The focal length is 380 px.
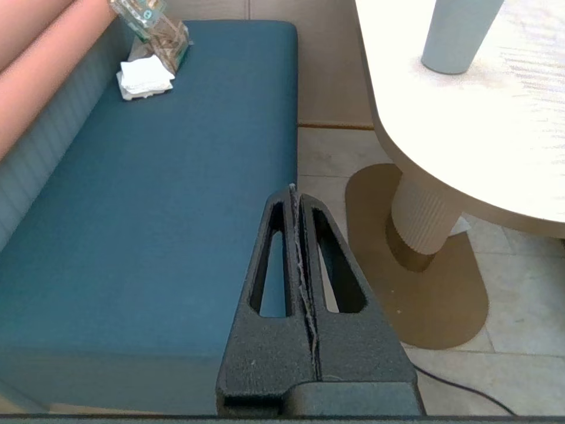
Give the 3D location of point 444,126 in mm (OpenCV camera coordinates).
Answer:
(170, -90, 414)

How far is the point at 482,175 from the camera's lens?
365 millimetres

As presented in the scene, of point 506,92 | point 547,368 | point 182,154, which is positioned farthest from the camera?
point 547,368

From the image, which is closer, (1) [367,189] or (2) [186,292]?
(2) [186,292]

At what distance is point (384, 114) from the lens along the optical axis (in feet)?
1.40

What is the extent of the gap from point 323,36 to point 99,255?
1.14 m

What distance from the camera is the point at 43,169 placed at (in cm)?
72.3

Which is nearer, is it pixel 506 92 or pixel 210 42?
pixel 506 92

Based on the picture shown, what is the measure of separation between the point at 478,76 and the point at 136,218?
1.870 feet

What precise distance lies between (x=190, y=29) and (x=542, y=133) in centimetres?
112.2

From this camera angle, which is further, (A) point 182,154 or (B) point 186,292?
(A) point 182,154

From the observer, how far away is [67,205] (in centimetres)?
69.0

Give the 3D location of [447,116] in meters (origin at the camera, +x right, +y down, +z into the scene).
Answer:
(0.178, -0.103, 0.427)

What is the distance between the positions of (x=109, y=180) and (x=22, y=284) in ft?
0.83

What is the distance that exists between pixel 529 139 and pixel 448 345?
2.478 feet

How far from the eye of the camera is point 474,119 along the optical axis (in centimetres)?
42.5

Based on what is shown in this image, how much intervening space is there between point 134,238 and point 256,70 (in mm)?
627

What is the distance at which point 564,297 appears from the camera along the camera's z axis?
3.783 ft

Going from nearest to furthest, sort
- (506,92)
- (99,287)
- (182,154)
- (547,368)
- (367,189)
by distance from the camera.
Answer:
(506,92) < (99,287) < (182,154) < (547,368) < (367,189)

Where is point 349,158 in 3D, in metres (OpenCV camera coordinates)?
(0.259, -0.208, 1.517)

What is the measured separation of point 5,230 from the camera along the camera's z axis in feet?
2.02

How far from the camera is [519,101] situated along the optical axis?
0.46 meters

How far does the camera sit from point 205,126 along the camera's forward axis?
0.87 meters
